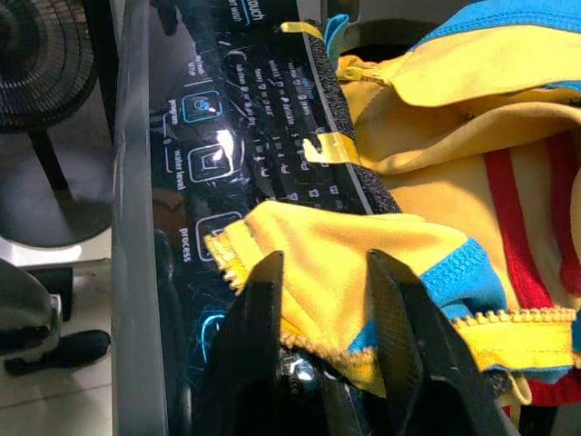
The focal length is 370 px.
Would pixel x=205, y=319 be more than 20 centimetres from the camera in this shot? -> No.
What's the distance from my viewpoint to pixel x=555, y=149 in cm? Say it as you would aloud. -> Fifteen centimetres.
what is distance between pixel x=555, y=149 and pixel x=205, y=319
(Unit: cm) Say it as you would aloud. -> Fifteen centimetres.
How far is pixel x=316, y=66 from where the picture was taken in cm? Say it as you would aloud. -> Seventeen centimetres.
